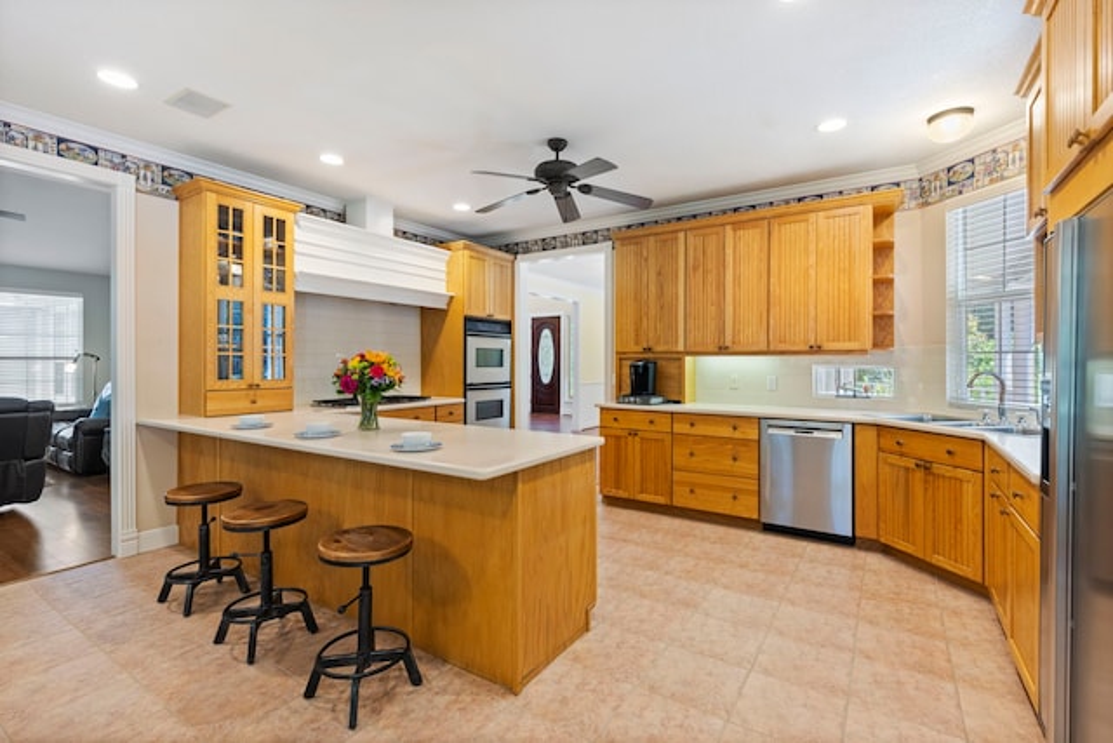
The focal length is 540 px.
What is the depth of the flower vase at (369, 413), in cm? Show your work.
Opposite edges: (369, 395), (369, 431)
Actual size ≈ 19.3 cm
Size in pixels = 431 - 395 = 36 px
Depth = focal length × actual size / size in pixels = 540 × 19.3 / 36 = 289.5 cm
